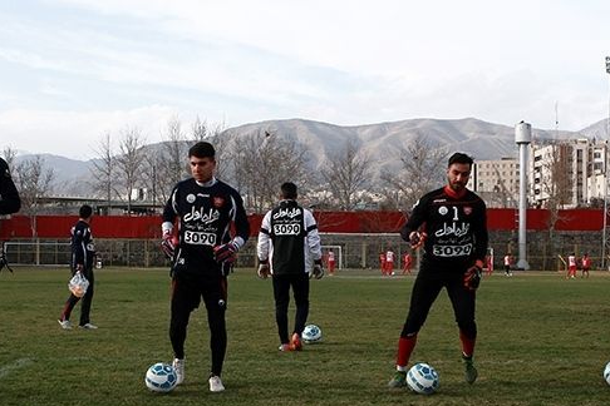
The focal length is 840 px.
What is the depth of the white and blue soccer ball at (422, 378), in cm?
742.2
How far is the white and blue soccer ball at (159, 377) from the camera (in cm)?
732.8
